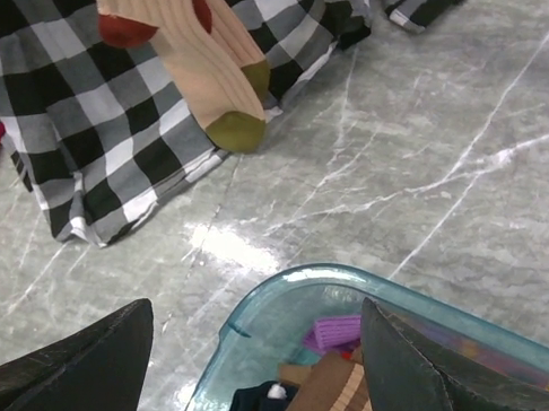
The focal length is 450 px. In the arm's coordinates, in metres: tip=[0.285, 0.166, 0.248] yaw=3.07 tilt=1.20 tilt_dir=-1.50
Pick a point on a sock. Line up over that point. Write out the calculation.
Sock: at (164, 16)
Going straight down, the gripper lands at: (362, 359)
Offset right in the image ≈ -0.103 m
Offset up in the image ≈ 0.232 m
Image right, in the arm's axes = (cos(yaw), sin(yaw)) = (cos(3.07), sin(3.07)) = (-0.997, 0.072)
Image up, in the arm's axes = (-sin(yaw), cos(yaw)) = (-0.072, -0.997)
Move = offset right × image right + offset up × image up = -0.103 × (-0.997, 0.072) + 0.232 × (-0.072, -0.997) = (0.086, -0.239) m
Goal = tip + move = (0.285, 0.166) + (0.086, -0.239) = (0.371, -0.073) m
Length of the move = √(0.086² + (-0.239)²) = 0.254 m
Lined up before the move (within 0.02 m)? 0.254 ≥ 0.02, so no
